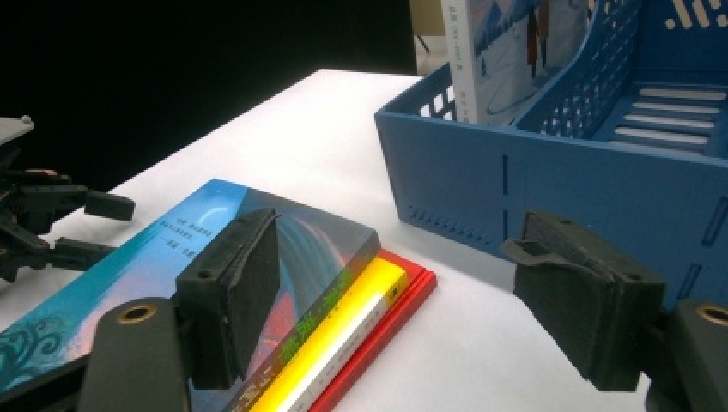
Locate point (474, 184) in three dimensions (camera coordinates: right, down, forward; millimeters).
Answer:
(62, -12, 209)

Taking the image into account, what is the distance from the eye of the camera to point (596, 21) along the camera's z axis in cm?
22.4

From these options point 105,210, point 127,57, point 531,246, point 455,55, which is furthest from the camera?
point 127,57

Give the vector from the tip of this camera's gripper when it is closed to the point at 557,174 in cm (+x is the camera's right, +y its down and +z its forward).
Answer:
(8.0, -2.2, 5.9)

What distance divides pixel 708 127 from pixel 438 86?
0.669 ft

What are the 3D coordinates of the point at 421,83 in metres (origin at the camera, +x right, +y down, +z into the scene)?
(0.039, -0.083, 0.250)

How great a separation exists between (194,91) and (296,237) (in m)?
1.164

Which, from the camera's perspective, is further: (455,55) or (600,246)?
(455,55)

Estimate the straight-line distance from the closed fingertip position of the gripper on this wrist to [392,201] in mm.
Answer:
192

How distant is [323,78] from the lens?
591 millimetres

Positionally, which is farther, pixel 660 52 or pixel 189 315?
pixel 660 52

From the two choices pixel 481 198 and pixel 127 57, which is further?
pixel 127 57

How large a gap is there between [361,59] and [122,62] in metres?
0.843

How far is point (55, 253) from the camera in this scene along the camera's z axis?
11.20 inches

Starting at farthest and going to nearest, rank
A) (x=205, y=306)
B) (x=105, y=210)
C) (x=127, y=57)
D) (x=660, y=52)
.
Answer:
(x=127, y=57) > (x=105, y=210) > (x=660, y=52) > (x=205, y=306)

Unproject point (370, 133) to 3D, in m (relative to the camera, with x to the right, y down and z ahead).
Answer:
(0.007, -0.081, 0.408)

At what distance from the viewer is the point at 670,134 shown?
284 mm

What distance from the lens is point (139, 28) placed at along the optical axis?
1.047 meters

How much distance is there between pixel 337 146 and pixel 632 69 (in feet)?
0.935

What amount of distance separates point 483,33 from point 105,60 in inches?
44.61

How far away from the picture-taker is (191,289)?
0.216ft

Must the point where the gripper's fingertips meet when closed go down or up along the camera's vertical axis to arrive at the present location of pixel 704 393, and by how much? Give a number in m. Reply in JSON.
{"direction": "down", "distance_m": 0.018}

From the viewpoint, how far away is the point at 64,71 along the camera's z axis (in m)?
0.952

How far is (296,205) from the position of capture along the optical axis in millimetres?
251

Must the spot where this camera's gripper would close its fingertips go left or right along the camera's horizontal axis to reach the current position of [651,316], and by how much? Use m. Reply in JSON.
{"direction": "right", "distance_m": 0.042}

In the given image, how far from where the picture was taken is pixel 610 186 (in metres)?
0.158

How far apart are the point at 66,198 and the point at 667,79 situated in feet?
1.790
